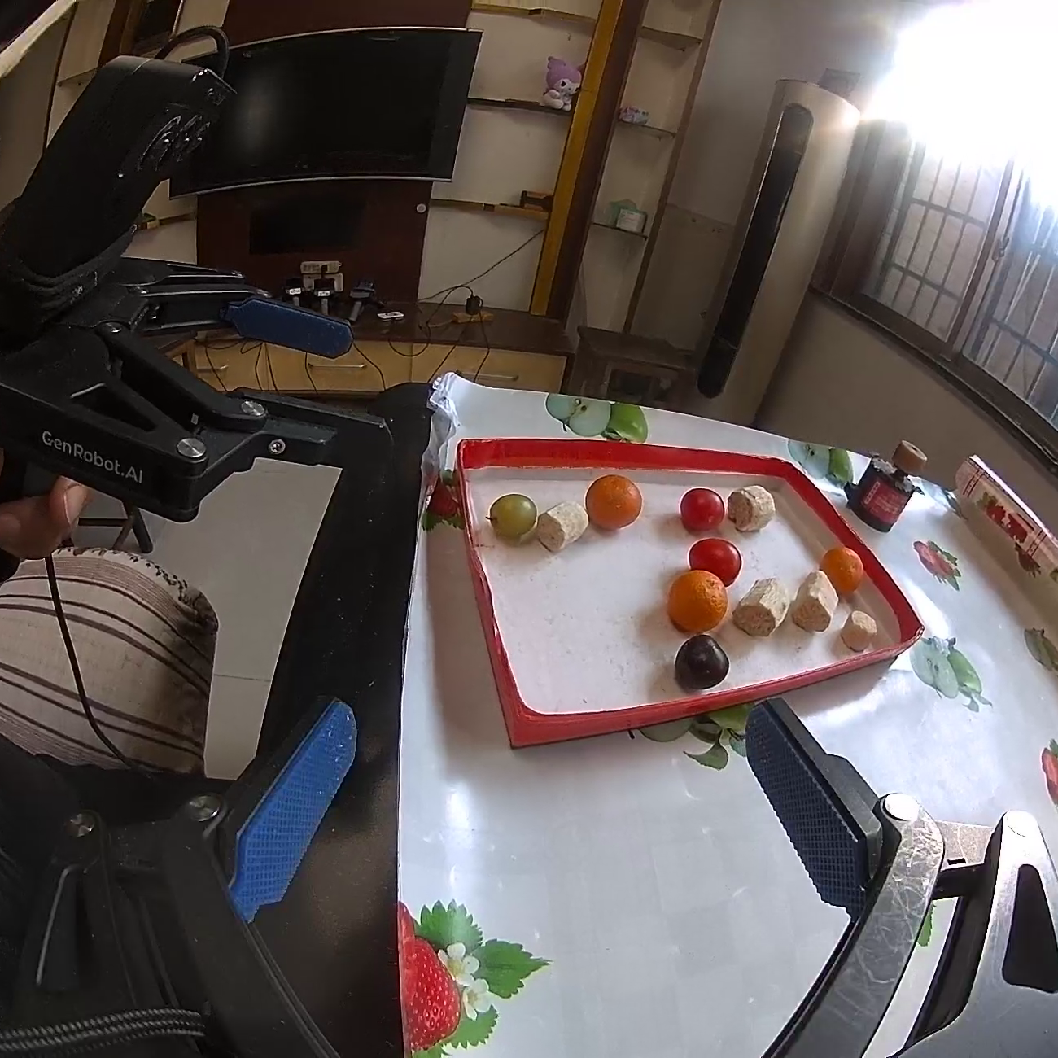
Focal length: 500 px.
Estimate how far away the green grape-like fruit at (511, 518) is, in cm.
29.0
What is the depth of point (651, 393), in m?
1.850
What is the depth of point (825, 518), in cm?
37.7
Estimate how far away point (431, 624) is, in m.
0.247
